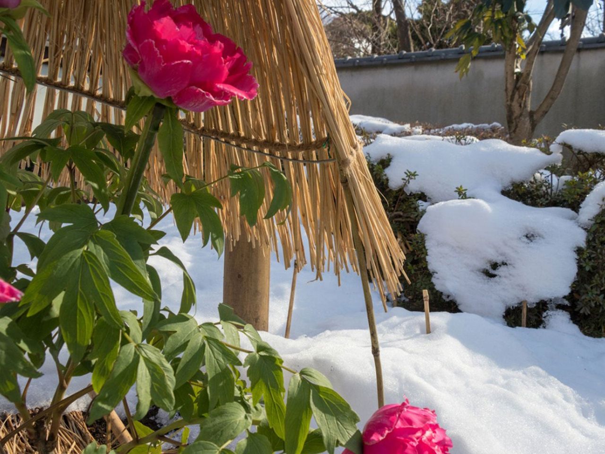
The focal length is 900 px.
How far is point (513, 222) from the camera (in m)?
3.356
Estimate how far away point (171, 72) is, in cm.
171.6
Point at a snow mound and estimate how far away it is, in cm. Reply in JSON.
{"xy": [457, 165], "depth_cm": 373.7}
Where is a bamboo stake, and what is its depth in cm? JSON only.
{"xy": [366, 289], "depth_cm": 190.1}
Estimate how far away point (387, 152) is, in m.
3.775
